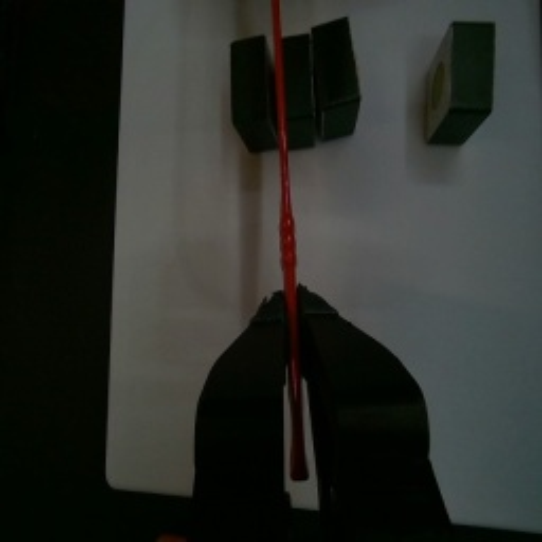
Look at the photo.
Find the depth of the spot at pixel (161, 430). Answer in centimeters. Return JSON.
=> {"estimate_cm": 21.2}
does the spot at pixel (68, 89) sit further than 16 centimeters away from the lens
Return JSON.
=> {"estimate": true}
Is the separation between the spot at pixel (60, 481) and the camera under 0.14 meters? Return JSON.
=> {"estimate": false}
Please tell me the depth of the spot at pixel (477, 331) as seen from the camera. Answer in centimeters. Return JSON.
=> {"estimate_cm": 19.4}
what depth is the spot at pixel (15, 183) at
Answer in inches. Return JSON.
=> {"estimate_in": 9.7}
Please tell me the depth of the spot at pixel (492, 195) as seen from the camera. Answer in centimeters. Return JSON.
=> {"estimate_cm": 20.0}
